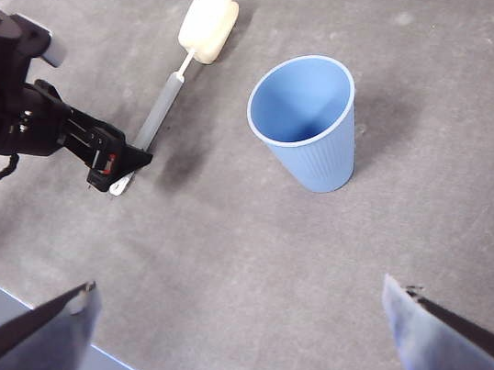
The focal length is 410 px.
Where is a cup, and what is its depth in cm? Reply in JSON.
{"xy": [300, 113], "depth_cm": 37.7}
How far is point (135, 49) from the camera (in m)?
0.588
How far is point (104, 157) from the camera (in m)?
0.378
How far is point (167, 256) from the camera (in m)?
0.432
